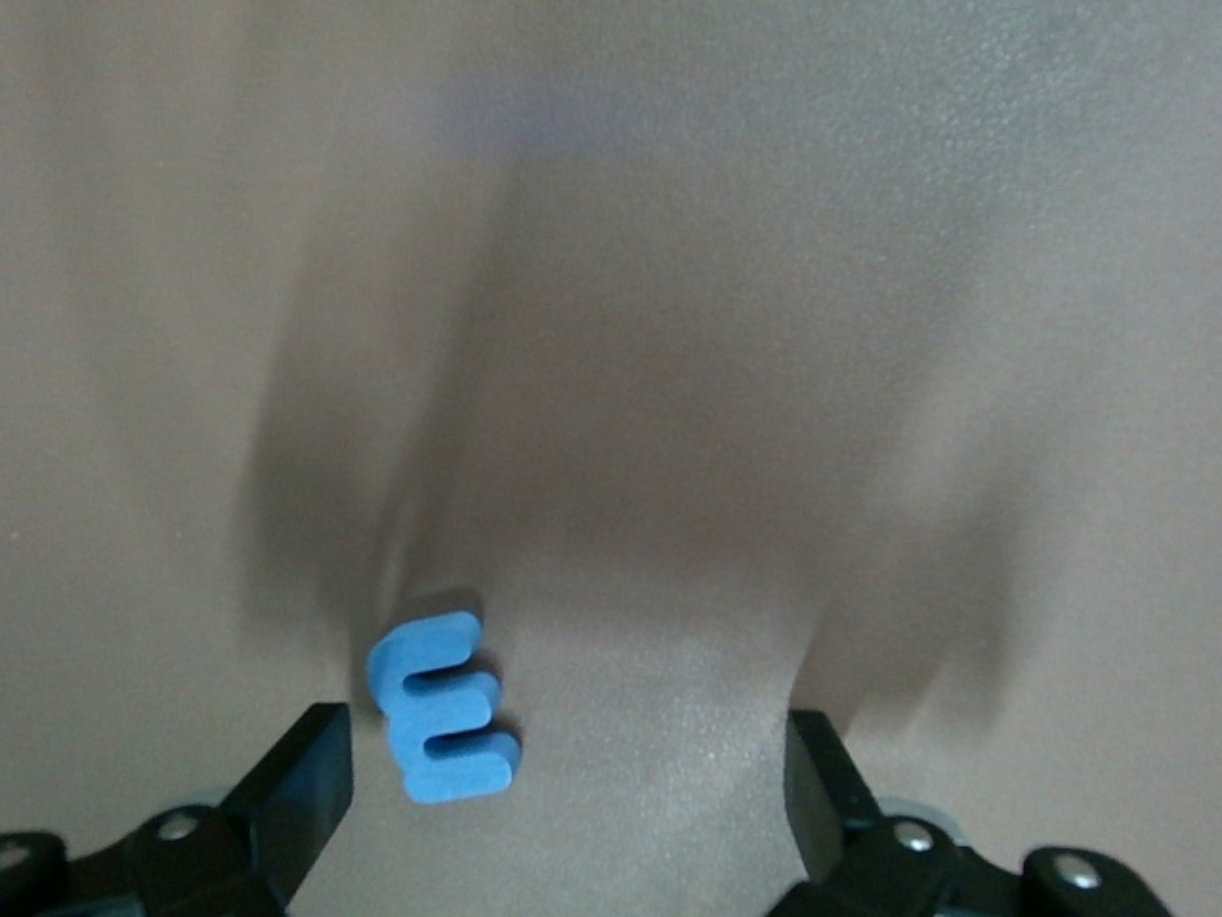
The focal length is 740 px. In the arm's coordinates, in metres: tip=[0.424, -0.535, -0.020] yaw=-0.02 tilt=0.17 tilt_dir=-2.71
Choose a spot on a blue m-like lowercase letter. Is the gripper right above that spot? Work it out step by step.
Blue m-like lowercase letter: pixel (438, 705)
Where the gripper would land: (570, 746)
Error right in the image ~ -0.022 m
Error up in the image ~ 0.018 m
Image right, in the arm's axes = (cos(yaw), sin(yaw)) = (cos(-0.02), sin(-0.02)) = (1.000, -0.020)
Image up, in the arm's axes = (-sin(yaw), cos(yaw)) = (0.020, 1.000)
Move = error right * image right + error up * image up = -0.022 * (1.000, -0.020) + 0.018 * (0.020, 1.000) = (-0.022, 0.018) m
New position = tip + move = (0.424, -0.535) + (-0.022, 0.018) = (0.402, -0.517) m
Distance to move = sqrt((-0.022)**2 + 0.018**2) = 0.028 m
Lined up (within 0.02 m)? 0.028 >= 0.02, so no
